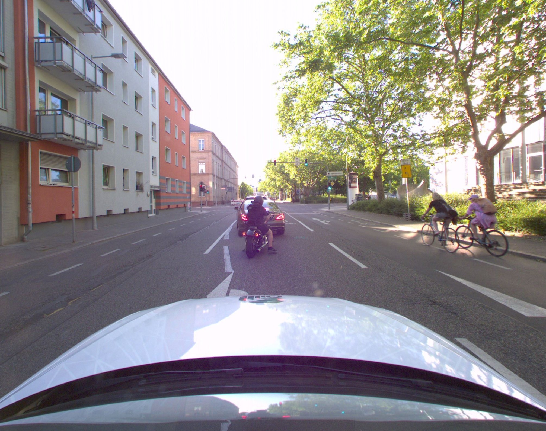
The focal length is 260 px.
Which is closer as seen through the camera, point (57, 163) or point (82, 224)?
point (57, 163)

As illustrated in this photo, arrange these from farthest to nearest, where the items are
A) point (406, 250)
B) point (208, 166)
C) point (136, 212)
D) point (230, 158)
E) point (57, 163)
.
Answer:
1. point (230, 158)
2. point (208, 166)
3. point (136, 212)
4. point (57, 163)
5. point (406, 250)

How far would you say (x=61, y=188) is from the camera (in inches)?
420

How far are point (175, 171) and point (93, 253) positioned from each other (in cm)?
1898

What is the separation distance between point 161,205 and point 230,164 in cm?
5473

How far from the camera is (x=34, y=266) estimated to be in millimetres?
6329

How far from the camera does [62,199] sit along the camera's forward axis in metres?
10.7

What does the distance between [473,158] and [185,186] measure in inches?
1005

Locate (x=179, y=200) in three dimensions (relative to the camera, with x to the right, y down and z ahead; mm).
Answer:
(-9792, -1585, 26835)

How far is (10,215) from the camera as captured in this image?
28.1ft

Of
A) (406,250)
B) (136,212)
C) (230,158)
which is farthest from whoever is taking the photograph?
(230,158)

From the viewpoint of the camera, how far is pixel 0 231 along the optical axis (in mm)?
8372

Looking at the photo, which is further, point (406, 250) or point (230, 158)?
point (230, 158)

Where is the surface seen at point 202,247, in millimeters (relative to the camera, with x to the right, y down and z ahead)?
(-2239, 976, 8246)

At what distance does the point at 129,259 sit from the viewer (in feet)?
22.7

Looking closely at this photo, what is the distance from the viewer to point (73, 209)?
1140 cm

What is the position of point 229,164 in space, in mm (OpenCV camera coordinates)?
(-12307, -14311, 71959)

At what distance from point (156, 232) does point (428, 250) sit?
428 inches

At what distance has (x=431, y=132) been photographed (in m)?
18.2

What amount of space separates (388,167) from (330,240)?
69.2ft

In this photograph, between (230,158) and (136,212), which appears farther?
(230,158)

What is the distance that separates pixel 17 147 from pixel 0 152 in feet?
2.15

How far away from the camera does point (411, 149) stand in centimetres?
2119
